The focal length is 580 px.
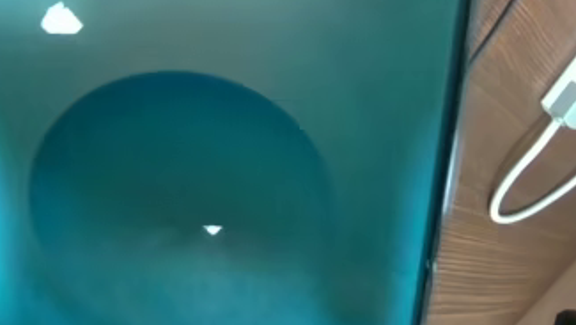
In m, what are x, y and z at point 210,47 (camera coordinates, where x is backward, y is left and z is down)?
(-0.065, 0.009, -0.013)

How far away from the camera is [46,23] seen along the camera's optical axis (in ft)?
0.202

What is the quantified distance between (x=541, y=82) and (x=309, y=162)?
439 mm

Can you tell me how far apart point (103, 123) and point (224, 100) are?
0.015 meters

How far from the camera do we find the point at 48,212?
71 millimetres

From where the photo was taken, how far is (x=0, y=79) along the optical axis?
0.063 meters

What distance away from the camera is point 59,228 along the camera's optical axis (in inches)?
2.84

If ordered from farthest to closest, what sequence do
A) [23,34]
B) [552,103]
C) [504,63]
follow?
[552,103] → [504,63] → [23,34]

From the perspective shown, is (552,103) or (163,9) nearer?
(163,9)

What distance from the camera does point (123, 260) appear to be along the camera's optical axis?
0.247 ft

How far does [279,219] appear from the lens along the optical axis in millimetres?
75

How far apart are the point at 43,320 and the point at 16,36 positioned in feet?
0.126

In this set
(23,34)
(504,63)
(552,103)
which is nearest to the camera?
(23,34)

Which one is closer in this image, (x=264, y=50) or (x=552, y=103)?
(x=264, y=50)

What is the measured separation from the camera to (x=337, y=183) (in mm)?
74

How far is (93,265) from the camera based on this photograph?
0.075 metres

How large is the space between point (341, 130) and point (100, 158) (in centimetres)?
3.0

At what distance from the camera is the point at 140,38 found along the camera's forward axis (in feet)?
0.209

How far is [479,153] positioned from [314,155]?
0.434 m

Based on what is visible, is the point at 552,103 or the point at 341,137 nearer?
the point at 341,137

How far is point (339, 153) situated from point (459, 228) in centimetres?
50.3

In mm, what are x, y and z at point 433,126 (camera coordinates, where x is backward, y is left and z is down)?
(-72, -18, -4)

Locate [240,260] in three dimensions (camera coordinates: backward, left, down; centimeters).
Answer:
(-7.7, 0.6, 1.3)
